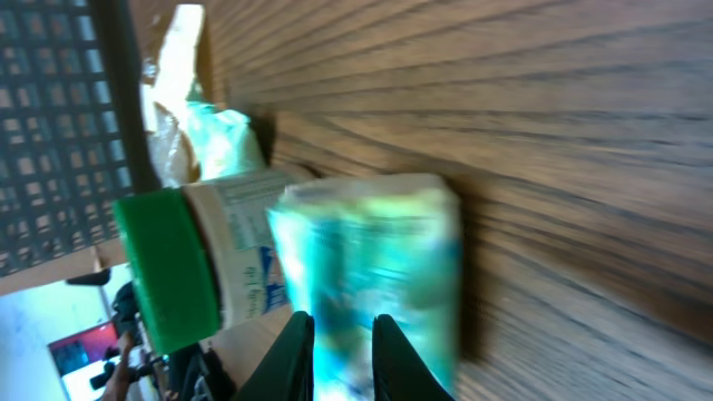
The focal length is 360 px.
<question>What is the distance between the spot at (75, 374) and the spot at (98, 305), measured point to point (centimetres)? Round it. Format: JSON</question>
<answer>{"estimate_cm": 50}</answer>
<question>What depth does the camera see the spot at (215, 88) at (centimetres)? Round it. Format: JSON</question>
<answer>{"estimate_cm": 26}</answer>
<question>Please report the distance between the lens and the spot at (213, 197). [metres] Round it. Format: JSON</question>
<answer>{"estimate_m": 0.14}</answer>
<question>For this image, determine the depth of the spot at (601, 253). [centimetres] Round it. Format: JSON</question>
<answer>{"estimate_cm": 8}</answer>
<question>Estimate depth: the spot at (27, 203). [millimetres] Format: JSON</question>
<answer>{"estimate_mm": 409}</answer>
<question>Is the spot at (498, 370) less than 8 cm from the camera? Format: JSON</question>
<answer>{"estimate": false}</answer>
